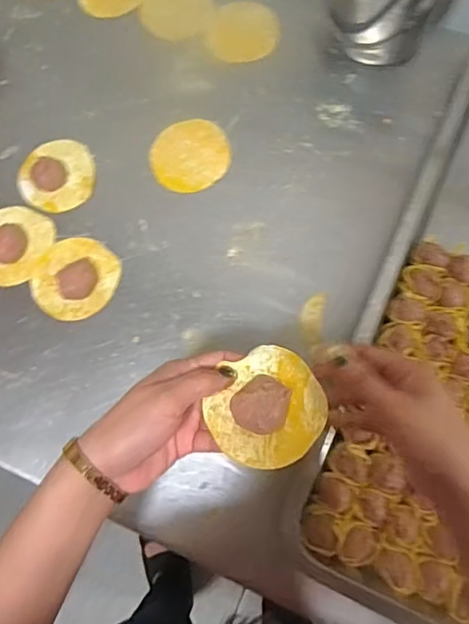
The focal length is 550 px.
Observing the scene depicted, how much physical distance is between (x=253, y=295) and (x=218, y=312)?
3.8cm

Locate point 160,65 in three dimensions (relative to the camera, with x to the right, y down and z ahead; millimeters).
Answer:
(-83, -278, 598)

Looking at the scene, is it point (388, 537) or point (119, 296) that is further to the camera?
point (119, 296)

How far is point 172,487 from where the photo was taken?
0.50 meters

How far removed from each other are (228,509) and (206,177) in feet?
1.04

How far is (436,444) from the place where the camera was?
33.3cm

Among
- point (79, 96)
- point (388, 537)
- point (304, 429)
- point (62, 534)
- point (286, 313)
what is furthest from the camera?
point (79, 96)

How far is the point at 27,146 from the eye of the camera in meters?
0.58

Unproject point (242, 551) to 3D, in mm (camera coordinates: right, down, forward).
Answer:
(7, 202, 483)

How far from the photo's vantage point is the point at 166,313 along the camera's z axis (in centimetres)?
53.2

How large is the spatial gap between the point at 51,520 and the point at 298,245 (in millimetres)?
333

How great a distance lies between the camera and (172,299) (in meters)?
0.53

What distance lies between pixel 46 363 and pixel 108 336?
62mm

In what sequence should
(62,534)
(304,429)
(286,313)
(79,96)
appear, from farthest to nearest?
(79,96) → (286,313) → (304,429) → (62,534)

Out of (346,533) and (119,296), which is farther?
(119,296)

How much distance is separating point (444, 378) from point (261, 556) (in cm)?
21.8

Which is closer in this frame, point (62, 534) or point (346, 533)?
point (62, 534)

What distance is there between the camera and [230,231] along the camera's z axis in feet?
1.80

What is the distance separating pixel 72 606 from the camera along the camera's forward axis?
1.11 meters

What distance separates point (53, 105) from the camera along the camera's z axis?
59.7 centimetres

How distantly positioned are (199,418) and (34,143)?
37.8 cm

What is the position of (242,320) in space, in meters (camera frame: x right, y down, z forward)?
(0.008, 0.007, 0.528)

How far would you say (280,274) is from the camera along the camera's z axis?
0.54 metres
